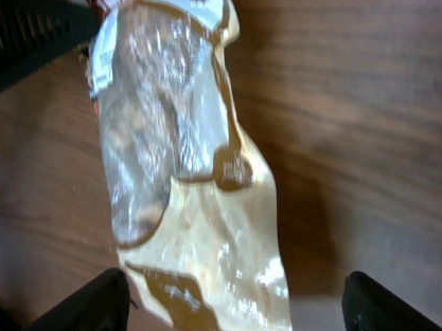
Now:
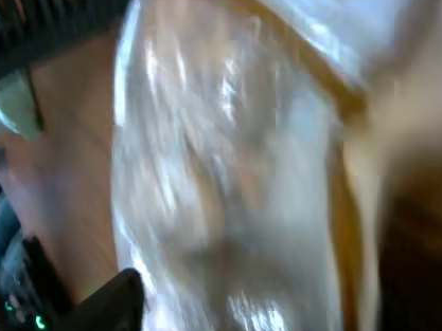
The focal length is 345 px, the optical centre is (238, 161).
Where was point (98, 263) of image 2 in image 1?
[59, 254]
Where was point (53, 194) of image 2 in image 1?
[1, 211]
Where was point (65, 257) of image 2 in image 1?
[15, 275]
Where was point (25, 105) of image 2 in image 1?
out of view
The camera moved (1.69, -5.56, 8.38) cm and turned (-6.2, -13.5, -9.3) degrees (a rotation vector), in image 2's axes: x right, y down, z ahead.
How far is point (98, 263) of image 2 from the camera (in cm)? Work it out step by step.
Match in image 1: (59, 254)
Lens distortion: small
Without the rotation = (59, 254) rotated by (6.2, 13.5, 9.3) degrees = (146, 188)
Disparity in y = 188 - 263 = -75 px
Pixels from centre = 188 - 161 = 27 px
Depth = (focal length * move down - pixels from centre * move ahead) / disparity = (345 * (-5.56) - 27 * 8.38) / (-75) = (-1918.2 - 226.26) / (-75) = -2144.46 / (-75) = 28.6 cm
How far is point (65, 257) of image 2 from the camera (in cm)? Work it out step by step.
Match in image 1: (15, 275)
Lens distortion: small
Without the rotation = (15, 275) rotated by (6.2, 13.5, 9.3) degrees = (110, 198)
Disparity in y = 198 - 257 = -59 px
Pixels from centre = 198 - 161 = 37 px
Depth = (focal length * move down - pixels from centre * move ahead) / disparity = (345 * (-5.56) - 37 * 8.38) / (-59) = (-1918.2 - 310.06) / (-59) = -2228.26 / (-59) = 37.8 cm
